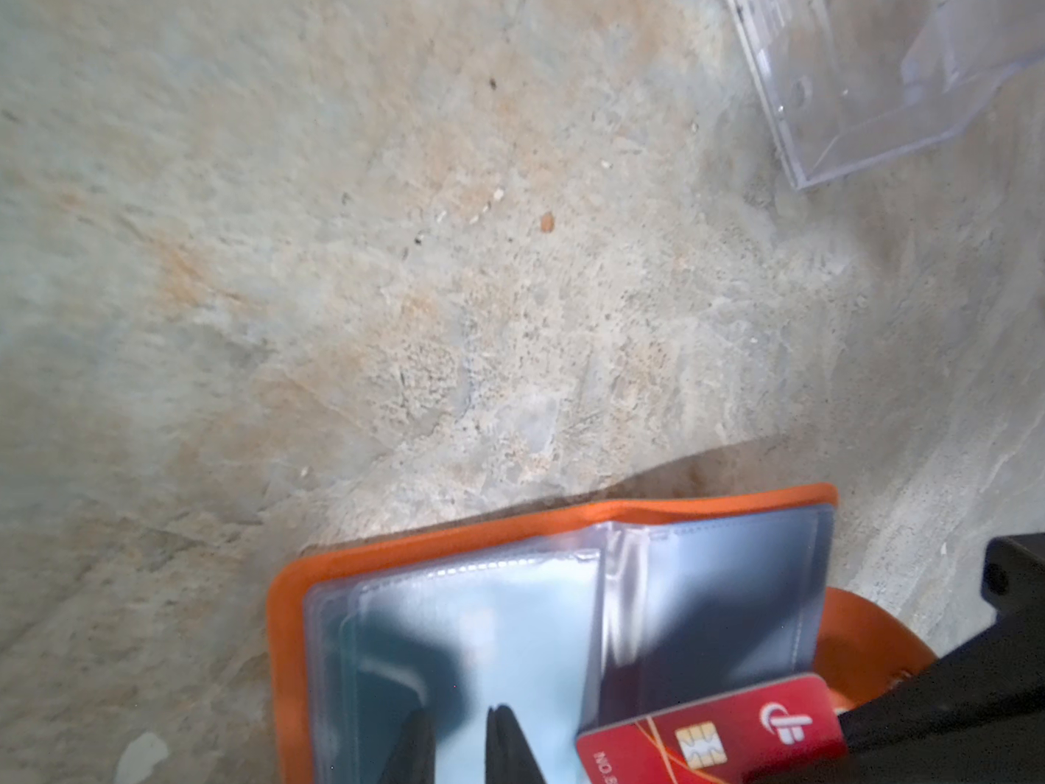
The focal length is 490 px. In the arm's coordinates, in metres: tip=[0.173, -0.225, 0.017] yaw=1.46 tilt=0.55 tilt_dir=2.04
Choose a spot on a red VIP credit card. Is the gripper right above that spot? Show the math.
Red VIP credit card: pixel (671, 764)
Going straight down, the gripper lands at: (435, 710)
Error right in the picture ≈ 0.050 m
Error up in the picture ≈ -0.019 m
Picture right, in the arm's axes = (cos(yaw), sin(yaw)) = (cos(1.46), sin(1.46)) = (0.111, 0.994)
Picture up, in the arm's axes = (-sin(yaw), cos(yaw)) = (-0.994, 0.111)
Move = error right × picture right + error up × picture up = 0.050 × (0.111, 0.994) + (-0.019) × (-0.994, 0.111) = (0.024, 0.048) m
Goal = tip + move = (0.173, -0.225) + (0.024, 0.048) = (0.197, -0.177) m
Distance to move = √(0.024² + 0.048²) = 0.054 m
Lined up (within 0.02 m)? 0.054 ≥ 0.02, so no
